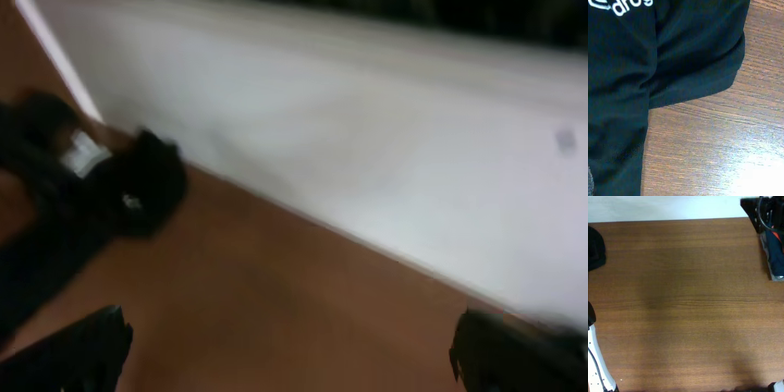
Please give distance of the surface at (671, 32) from the surface at (739, 98). Report lengths in centimeters. 8.5
Determine whether the surface at (746, 192) or the surface at (600, 83) is closer to the camera. surface at (600, 83)
How far does the camera sit from the surface at (686, 18), in centimeters? 15.0
What's the camera's distance to the surface at (739, 98), in centimeters? 18.7
